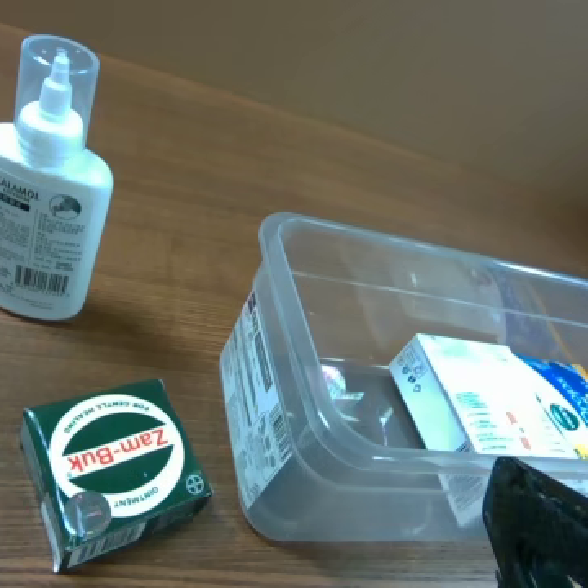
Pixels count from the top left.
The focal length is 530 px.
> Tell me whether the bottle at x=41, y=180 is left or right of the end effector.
Left.
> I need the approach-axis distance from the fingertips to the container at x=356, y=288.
0.199 meters.
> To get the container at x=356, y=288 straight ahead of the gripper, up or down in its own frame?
Down.
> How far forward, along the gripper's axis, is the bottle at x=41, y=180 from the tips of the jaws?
0.153 meters.
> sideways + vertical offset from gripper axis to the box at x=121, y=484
Left 0.044 meters and down 0.088 meters.
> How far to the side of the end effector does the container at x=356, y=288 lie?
Right 0.069 meters.
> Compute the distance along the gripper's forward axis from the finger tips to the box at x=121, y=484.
0.085 meters.
